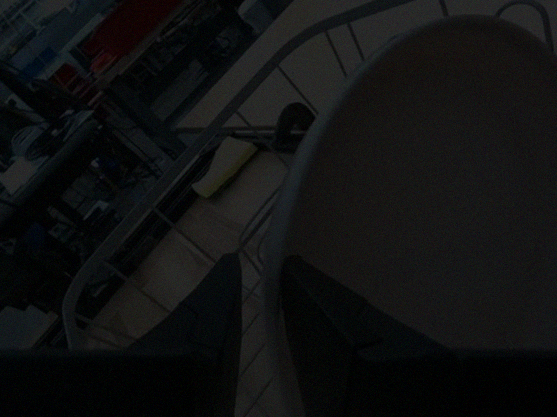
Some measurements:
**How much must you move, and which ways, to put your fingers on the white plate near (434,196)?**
Approximately 2.9 inches right, 0.2 inches up and 2.0 inches forward.

